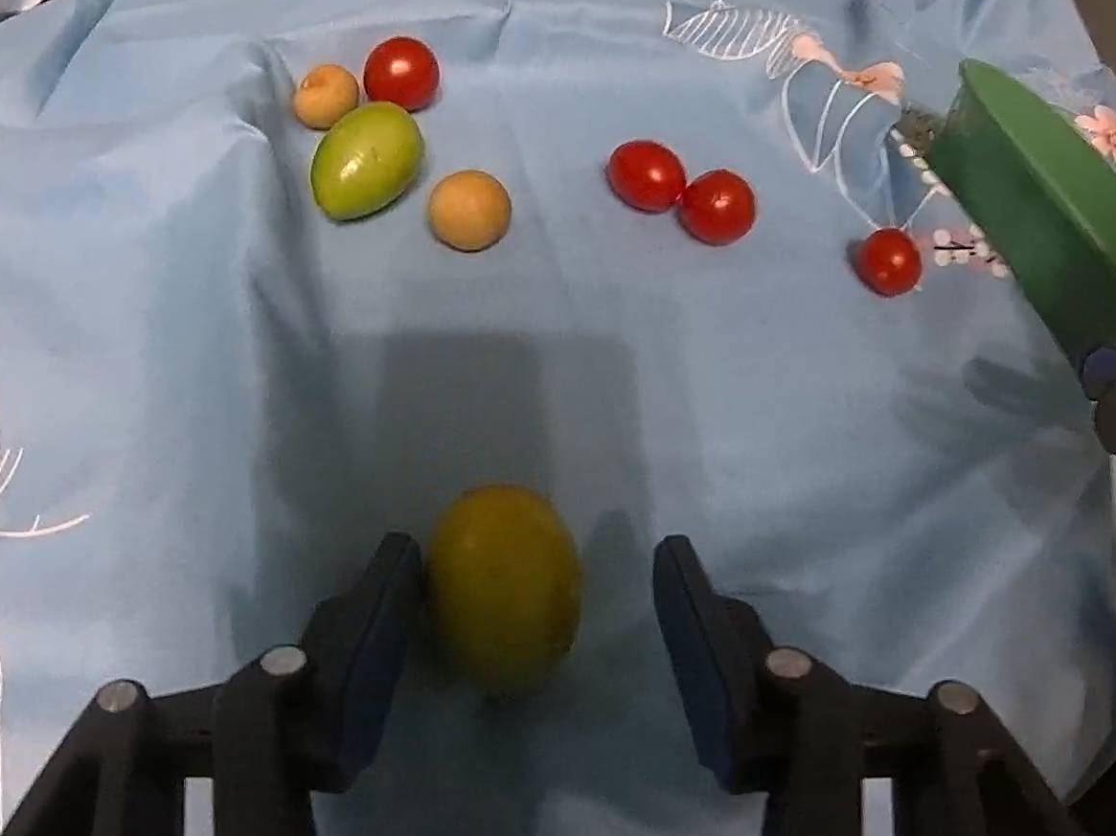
### If this image were split down the middle into two tiles, which tile would hold the part of the blue flowered cloth located at [105, 404], left or right?
left

### To keep the green fruit located at [366, 158] in the shot while discarding one half, right or left, which half goes?
right

